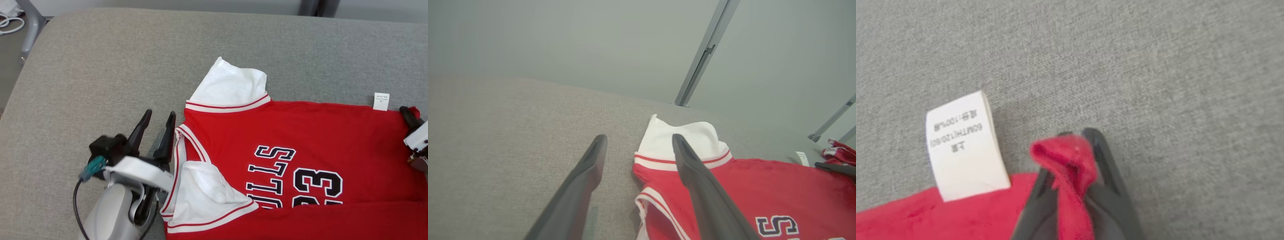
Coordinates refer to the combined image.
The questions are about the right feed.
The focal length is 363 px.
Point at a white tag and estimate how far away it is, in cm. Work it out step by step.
Pixel: (964, 145)
Endpoints: (951, 102), (976, 194)
Size in the image = √((976 - 951)² + (194 - 102)²) = 95 px
True size ≈ 3.0 cm
Depth = focal length · true size / size in the image = 363 · 3.0 / 95 = 11.5 cm
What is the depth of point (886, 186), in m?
0.142
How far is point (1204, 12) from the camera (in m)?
0.111
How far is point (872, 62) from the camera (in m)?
0.195
